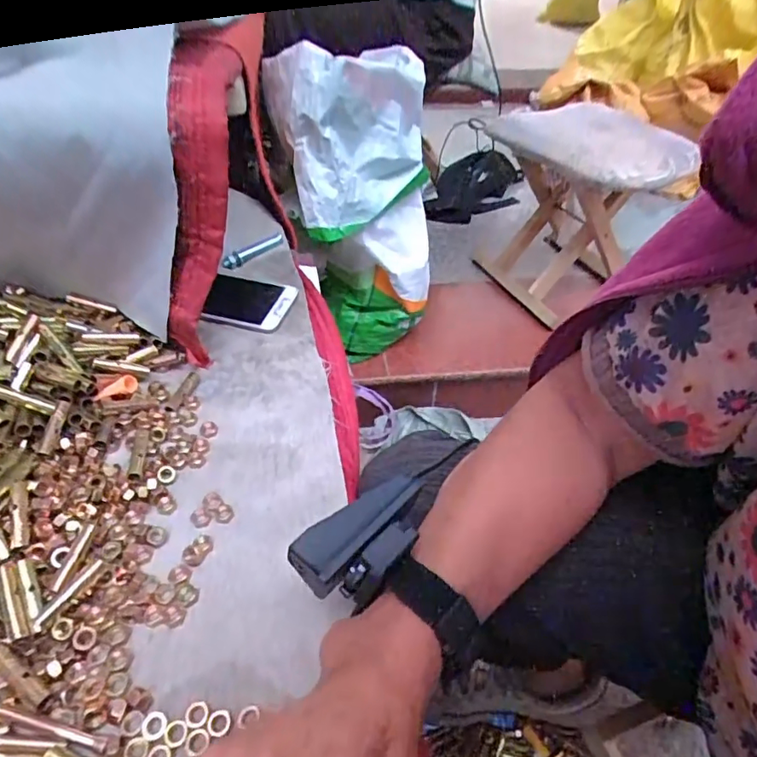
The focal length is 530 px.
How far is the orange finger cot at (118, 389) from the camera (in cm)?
42.4
